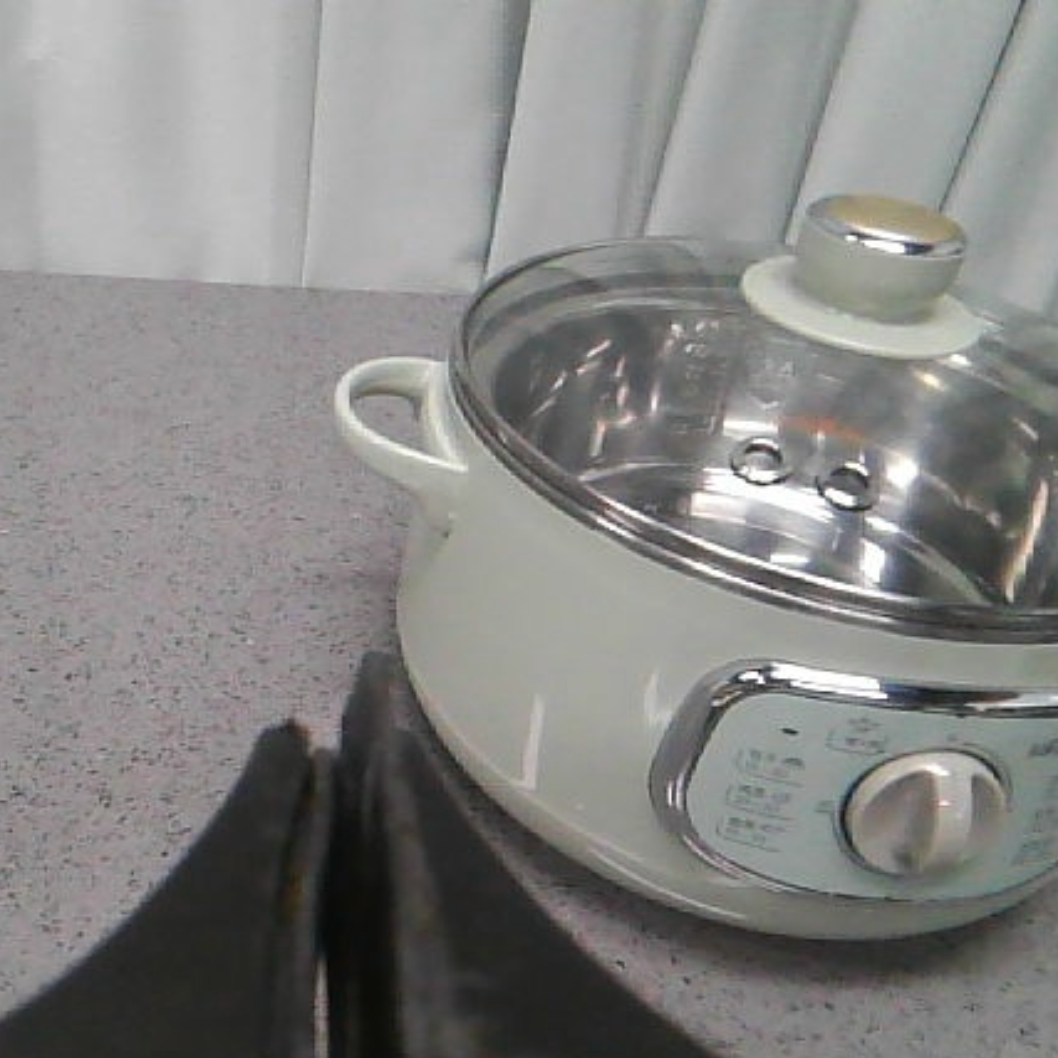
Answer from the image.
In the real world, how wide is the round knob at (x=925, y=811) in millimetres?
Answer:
39 mm
